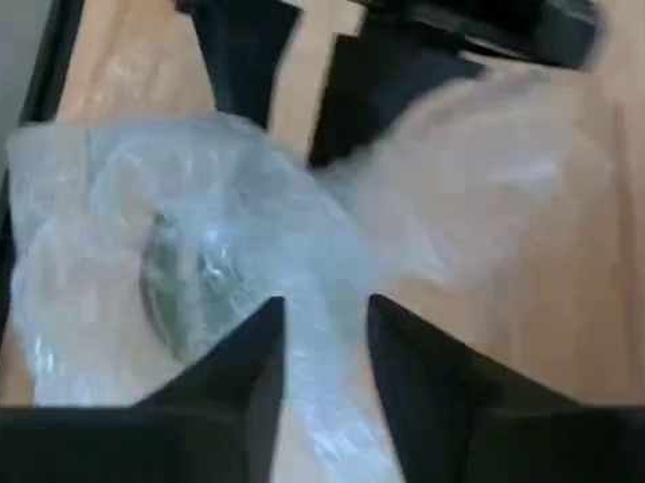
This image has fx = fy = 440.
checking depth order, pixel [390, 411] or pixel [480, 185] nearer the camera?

Pixel [390, 411]

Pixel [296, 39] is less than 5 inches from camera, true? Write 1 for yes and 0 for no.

0

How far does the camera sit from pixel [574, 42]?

~5.7 inches

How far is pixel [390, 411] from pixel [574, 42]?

~5.2 inches

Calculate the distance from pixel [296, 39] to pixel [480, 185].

~6.4 inches

